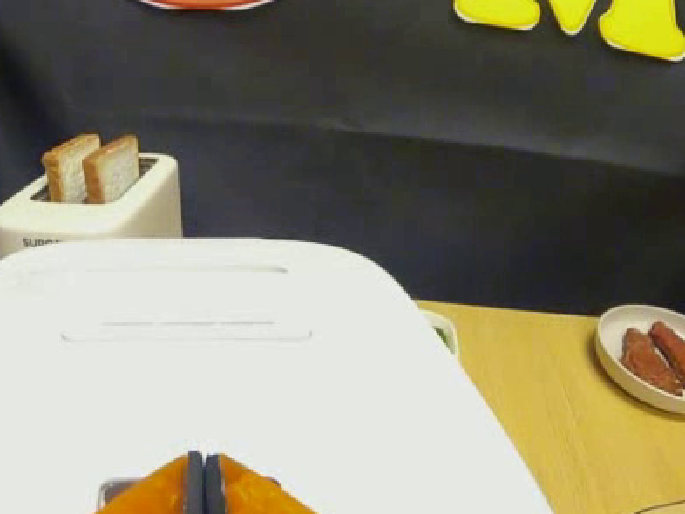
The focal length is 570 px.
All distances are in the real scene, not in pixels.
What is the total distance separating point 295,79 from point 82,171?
285mm

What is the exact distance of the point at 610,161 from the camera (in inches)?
25.49

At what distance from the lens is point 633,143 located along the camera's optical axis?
0.638m

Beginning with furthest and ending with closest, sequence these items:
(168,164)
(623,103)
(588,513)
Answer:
(623,103), (168,164), (588,513)

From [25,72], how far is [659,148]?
31.95 inches

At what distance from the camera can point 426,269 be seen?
27.66 inches

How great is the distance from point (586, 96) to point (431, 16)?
22.0cm

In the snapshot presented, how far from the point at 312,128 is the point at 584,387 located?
1.402ft

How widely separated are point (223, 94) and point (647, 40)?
1.777 feet

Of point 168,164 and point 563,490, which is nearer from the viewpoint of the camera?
point 563,490

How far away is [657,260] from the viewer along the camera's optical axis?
69.8 centimetres

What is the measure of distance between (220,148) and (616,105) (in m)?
0.497

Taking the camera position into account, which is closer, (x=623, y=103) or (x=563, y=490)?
(x=563, y=490)

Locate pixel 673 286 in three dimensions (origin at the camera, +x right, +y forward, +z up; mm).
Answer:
(488, 707, -51)

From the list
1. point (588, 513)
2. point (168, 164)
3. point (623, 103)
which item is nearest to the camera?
point (588, 513)

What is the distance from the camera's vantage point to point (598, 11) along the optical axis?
572 mm

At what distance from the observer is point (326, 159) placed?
0.634 meters

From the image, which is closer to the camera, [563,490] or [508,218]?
[563,490]

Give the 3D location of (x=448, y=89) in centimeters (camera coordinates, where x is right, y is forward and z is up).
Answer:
(12.9, 61.0, 21.4)

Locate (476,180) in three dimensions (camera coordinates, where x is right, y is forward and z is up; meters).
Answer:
(0.165, 0.654, 0.102)

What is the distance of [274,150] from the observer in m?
0.625

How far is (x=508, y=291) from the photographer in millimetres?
724

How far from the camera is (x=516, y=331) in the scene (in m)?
0.587
